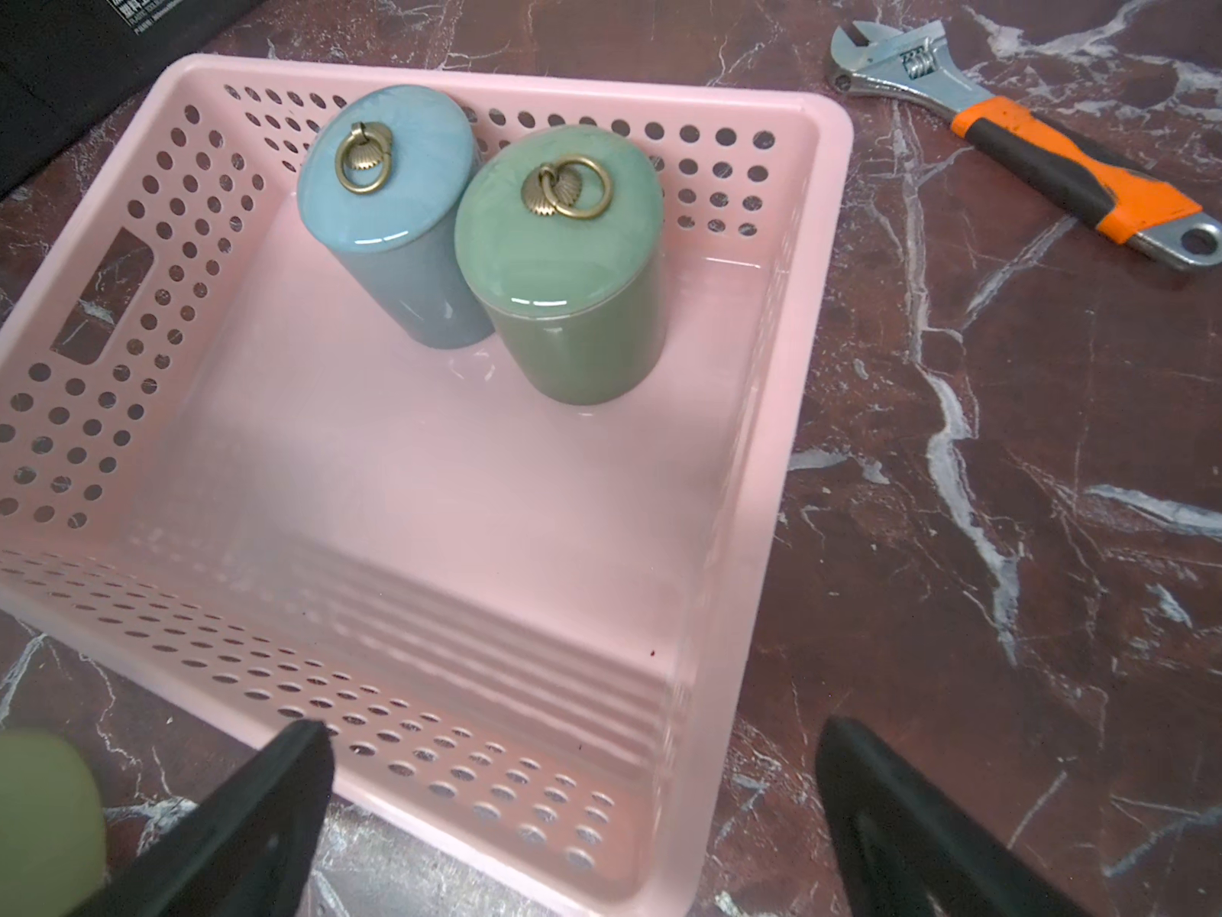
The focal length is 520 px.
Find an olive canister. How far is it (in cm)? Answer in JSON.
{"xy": [560, 221], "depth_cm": 17.9}
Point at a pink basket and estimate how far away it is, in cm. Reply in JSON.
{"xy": [295, 510], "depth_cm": 27.3}
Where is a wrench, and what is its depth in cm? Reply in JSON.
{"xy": [1095, 183], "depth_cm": 23.0}
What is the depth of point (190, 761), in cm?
24.6
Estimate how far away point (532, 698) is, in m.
0.223
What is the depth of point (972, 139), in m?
0.258
